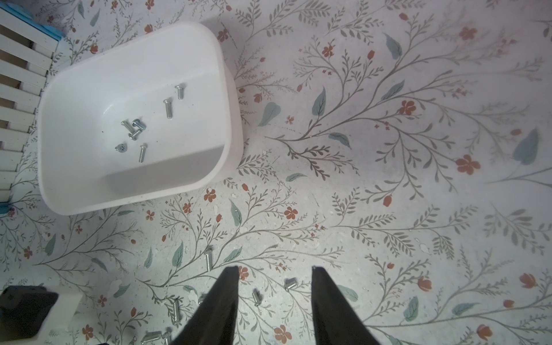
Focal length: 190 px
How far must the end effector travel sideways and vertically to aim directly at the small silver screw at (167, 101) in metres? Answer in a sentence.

Pointing the fingers straight at the small silver screw at (167, 101) calls for a shift of 0.147 m to the left and 0.047 m up.

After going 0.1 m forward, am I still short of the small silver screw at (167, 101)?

yes

